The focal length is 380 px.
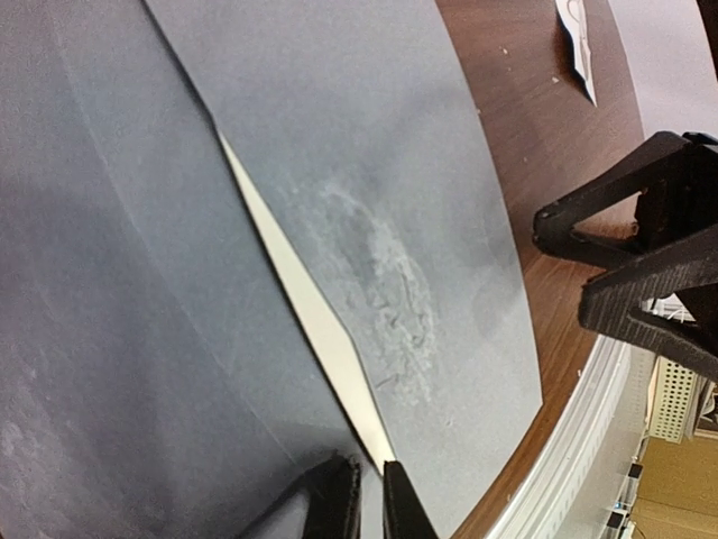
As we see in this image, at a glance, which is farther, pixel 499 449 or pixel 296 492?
pixel 499 449

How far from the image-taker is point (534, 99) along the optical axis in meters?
0.16

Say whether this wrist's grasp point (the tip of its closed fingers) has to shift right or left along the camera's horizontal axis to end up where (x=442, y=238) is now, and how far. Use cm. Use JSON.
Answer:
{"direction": "right", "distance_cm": 2.1}

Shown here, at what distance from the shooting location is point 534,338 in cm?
16.3

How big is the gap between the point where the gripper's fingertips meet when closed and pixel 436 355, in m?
0.04

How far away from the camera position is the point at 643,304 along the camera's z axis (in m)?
0.09

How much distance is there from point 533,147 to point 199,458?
172 millimetres

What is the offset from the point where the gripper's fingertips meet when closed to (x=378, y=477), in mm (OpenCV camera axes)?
(2, 4, 6)

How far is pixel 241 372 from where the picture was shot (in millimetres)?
73

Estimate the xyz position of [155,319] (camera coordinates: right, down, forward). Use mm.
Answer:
(-38, 7, 60)

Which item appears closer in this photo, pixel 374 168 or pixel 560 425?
pixel 374 168

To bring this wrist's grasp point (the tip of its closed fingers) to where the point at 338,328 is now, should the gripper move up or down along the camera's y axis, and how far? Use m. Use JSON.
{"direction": "up", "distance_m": 0.042}

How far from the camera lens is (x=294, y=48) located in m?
0.07

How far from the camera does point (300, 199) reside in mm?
79

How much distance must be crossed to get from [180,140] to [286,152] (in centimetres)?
2.3

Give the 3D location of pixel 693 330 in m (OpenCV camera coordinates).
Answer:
(0.114, 0.017, 0.099)

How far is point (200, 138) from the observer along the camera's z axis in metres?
0.06

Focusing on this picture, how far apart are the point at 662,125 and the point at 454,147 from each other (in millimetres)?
557

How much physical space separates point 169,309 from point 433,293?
7.3 centimetres

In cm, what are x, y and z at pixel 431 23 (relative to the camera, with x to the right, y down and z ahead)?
(2.1, -8.6, 10.5)

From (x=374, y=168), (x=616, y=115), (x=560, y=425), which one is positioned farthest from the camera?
(x=616, y=115)

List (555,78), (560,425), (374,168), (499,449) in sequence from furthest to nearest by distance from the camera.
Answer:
(560,425) > (555,78) > (499,449) > (374,168)

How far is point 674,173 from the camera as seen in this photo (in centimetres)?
11.1

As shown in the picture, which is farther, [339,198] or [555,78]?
[555,78]

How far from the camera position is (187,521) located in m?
0.07

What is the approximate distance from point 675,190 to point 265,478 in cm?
17.4

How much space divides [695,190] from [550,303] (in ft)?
0.29
